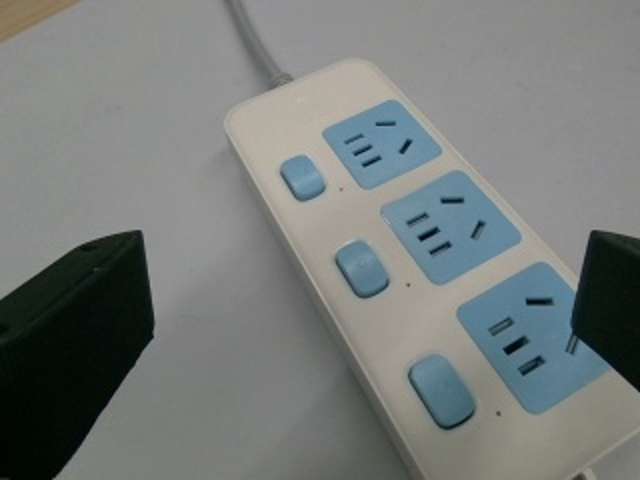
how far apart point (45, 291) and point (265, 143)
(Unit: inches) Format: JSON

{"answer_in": 4.4}

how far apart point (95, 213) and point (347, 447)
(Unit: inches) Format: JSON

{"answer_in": 5.7}

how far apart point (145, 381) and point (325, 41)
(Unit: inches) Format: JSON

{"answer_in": 7.5}

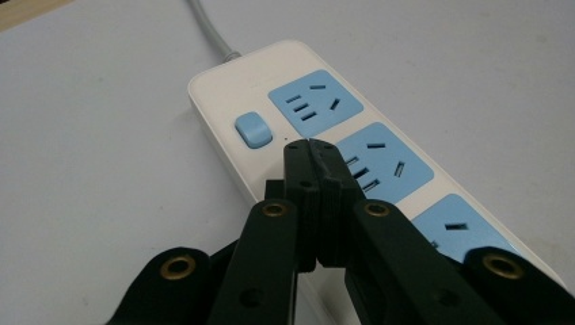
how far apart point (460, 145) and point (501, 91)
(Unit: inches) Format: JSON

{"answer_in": 2.2}

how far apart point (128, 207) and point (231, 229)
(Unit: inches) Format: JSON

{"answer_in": 2.1}

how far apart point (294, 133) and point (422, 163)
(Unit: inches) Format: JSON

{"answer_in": 2.1}

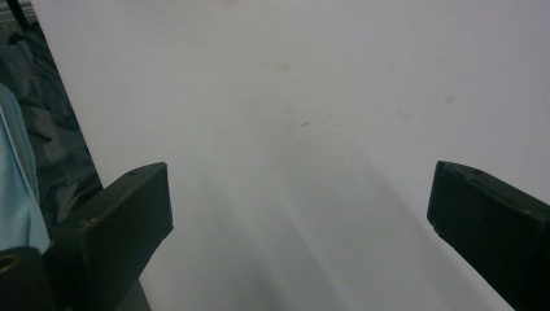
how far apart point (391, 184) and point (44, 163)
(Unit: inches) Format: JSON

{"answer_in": 7.5}

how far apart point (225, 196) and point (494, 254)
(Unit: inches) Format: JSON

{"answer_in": 4.5}

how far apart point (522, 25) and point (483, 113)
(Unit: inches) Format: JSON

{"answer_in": 4.9}

